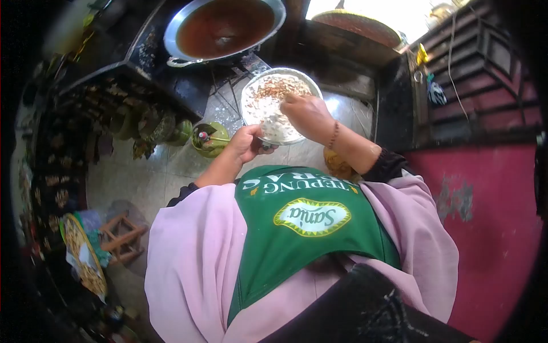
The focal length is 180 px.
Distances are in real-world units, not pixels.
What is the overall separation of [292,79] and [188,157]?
1.211m

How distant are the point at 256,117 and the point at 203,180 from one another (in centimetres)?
18.4

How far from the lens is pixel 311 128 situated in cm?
31.3

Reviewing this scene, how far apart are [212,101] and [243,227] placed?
136.0 centimetres

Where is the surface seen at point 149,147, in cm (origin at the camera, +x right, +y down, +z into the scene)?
(-112.2, -24.1, 120.8)

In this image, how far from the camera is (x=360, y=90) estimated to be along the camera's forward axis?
125.5cm

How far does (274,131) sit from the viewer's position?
403mm

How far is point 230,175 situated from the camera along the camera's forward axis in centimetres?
37.0

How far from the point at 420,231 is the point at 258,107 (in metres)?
0.398

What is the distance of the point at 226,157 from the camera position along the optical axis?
1.153 feet

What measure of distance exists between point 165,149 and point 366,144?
1.522m

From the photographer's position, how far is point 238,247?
0.181m

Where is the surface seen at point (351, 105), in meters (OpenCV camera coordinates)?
(0.626, -0.599, 1.346)

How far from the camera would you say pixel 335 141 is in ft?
1.011

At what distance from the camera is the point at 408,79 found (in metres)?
0.778

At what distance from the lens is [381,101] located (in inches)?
44.94

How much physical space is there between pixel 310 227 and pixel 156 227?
0.270m

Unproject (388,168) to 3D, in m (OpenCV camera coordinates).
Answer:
(0.204, -0.013, 0.282)
